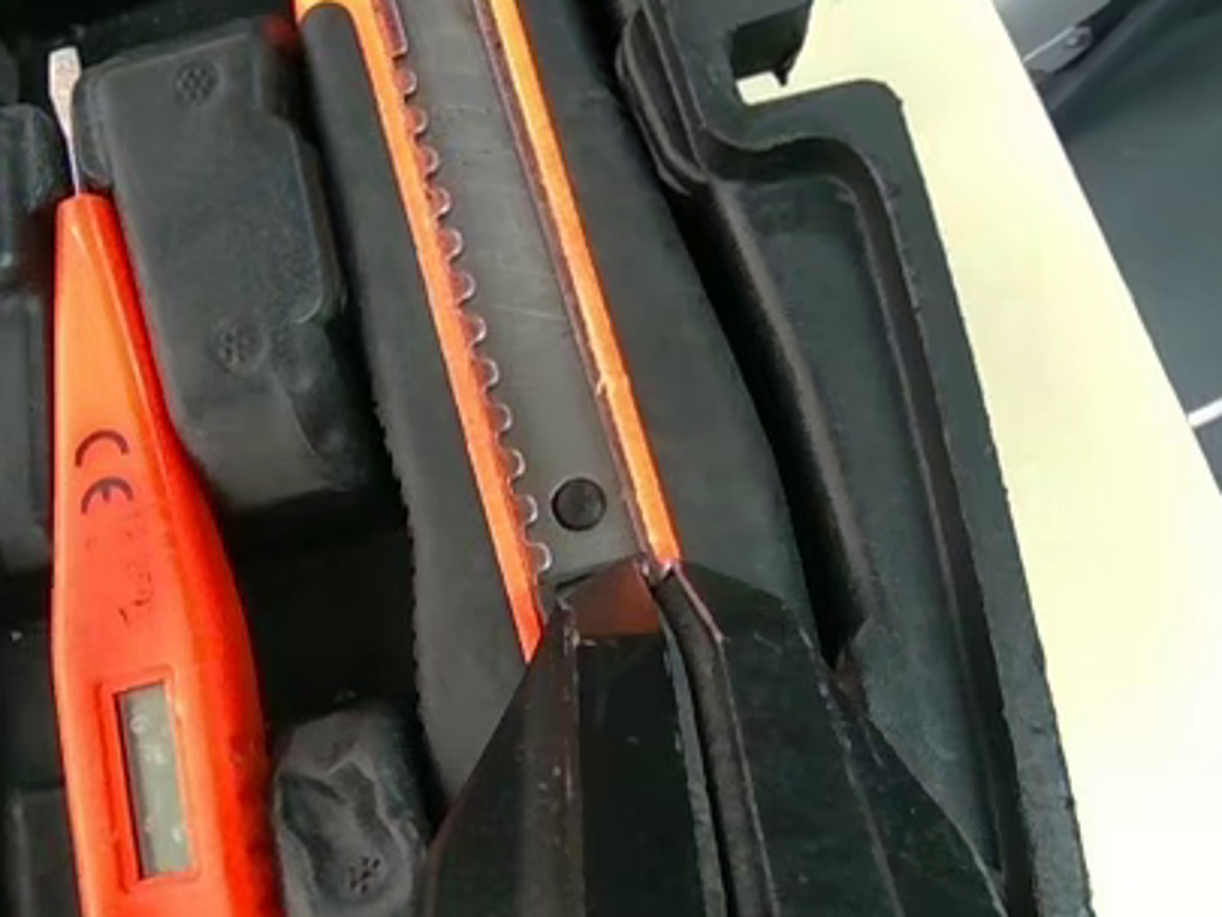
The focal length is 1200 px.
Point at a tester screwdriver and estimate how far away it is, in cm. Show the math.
Position in the image: (137, 722)
Edges: (60, 720), (258, 696)
Span in pixels = √((258 − 60)² + (720 − 696)²) = 199 px
Real span ≈ 1.7 cm
Distance = focal length × real span / span in pixels = 1200 × 1.7 / 199 = 10.3 cm
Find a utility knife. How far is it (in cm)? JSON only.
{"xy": [487, 236], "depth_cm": 11.2}
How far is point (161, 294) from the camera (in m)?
0.111
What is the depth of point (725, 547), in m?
0.104
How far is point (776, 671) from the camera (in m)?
0.082
